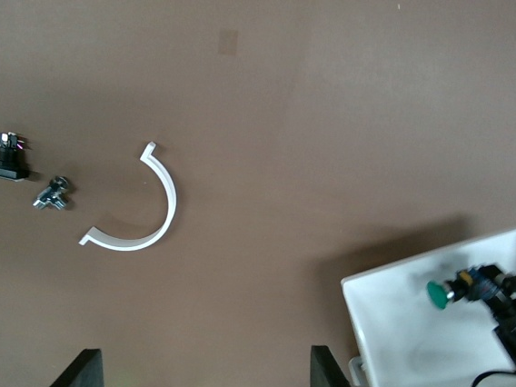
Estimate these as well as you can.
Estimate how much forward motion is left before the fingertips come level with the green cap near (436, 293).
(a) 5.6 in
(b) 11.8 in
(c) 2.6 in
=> b
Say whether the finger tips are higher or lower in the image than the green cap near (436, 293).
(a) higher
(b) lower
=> b
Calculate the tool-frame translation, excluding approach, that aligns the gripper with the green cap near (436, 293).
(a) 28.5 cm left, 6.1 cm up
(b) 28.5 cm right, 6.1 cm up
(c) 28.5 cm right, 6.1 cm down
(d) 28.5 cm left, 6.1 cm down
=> c
